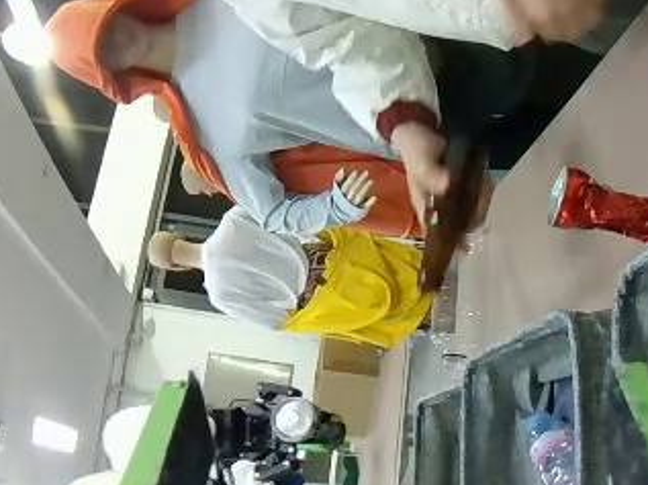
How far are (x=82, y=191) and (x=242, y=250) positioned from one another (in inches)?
99.99

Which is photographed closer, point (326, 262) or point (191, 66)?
point (191, 66)

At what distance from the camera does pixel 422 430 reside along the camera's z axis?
44.53 inches

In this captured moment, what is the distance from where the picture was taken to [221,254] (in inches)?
101.57

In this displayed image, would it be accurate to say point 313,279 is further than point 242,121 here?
Yes

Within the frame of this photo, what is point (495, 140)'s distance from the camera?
1434mm

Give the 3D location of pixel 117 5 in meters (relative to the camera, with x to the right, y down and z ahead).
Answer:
(-0.387, -0.431, 1.283)

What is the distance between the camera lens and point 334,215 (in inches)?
58.91

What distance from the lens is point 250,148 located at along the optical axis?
4.700 feet

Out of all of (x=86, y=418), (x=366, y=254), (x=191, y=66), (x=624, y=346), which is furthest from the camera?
(x=86, y=418)

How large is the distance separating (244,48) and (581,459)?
3.242 ft

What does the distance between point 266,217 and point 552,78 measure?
25.71 inches

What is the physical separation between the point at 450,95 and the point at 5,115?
2.63 m

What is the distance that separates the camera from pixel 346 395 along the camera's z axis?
9.350 ft

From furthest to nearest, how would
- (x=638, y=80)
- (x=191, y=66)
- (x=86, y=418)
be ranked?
(x=86, y=418) → (x=191, y=66) → (x=638, y=80)

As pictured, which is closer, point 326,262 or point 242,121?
point 242,121

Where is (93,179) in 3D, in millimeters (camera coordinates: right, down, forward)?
(-1535, -403, 4737)

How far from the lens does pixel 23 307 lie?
3.71 metres

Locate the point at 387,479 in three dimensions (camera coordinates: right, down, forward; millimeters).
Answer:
(207, 814, 2441)

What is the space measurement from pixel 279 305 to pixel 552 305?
73.27 inches

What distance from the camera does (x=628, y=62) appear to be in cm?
72.5

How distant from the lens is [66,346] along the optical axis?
14.476 ft

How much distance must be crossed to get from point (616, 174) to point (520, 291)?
12.20 inches
